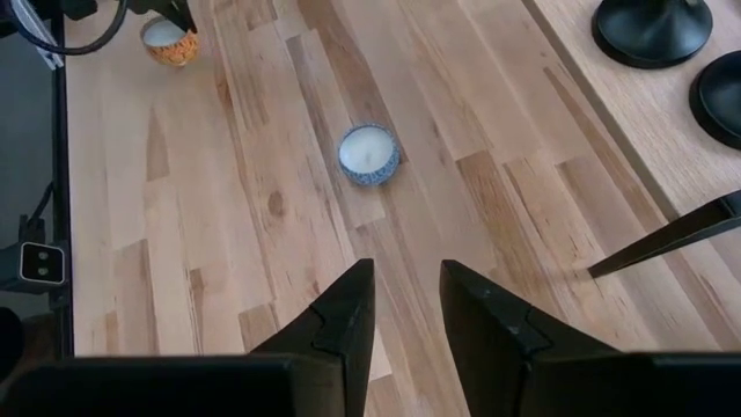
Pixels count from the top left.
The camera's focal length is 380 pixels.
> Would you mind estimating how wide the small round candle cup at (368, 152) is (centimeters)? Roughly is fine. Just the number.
6
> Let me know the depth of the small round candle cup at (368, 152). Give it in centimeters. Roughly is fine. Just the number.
39
